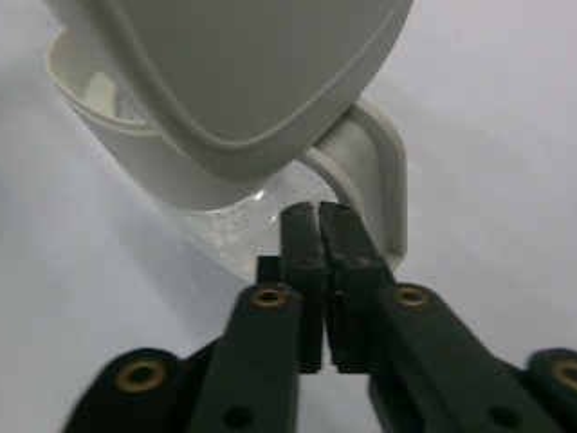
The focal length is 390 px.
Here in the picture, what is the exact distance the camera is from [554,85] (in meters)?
0.201

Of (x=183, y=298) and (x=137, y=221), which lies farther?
(x=137, y=221)

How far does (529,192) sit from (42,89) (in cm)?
33.0

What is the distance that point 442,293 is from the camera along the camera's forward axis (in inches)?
6.27

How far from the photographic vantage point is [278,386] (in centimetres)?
5.1

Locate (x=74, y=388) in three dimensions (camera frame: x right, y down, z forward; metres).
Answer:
(-0.093, 0.075, 0.169)

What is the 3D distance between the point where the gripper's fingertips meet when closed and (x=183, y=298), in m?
0.093

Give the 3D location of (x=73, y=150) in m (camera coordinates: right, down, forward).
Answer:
(-0.140, -0.043, 0.251)

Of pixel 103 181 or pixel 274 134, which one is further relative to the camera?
pixel 103 181

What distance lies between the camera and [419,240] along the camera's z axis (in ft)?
0.567

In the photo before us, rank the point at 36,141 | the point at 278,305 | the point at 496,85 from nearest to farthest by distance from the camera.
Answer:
the point at 278,305, the point at 496,85, the point at 36,141

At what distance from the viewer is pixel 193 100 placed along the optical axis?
0.213ft

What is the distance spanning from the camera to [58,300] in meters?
0.195

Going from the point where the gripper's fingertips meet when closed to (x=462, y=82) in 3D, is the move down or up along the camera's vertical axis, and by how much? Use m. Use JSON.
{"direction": "up", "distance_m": 0.080}

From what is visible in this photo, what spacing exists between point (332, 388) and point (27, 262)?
0.576 feet

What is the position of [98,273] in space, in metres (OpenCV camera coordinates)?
(-0.097, 0.029, 0.198)

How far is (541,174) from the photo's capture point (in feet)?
0.581

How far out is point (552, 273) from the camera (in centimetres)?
15.4

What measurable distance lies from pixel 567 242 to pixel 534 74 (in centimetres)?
10.0

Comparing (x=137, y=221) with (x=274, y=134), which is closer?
(x=274, y=134)

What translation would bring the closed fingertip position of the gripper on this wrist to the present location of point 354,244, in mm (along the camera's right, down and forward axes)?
(6, 0, -29)

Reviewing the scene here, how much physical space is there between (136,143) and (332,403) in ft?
0.373

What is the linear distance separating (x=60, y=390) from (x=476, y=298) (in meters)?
0.180

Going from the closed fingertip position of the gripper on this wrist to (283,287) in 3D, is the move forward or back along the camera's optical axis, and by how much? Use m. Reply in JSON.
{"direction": "back", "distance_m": 0.040}

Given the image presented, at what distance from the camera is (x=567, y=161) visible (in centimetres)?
17.8

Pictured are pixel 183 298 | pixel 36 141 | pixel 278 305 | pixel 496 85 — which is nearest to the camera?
pixel 278 305

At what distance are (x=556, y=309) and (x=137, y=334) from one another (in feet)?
0.564
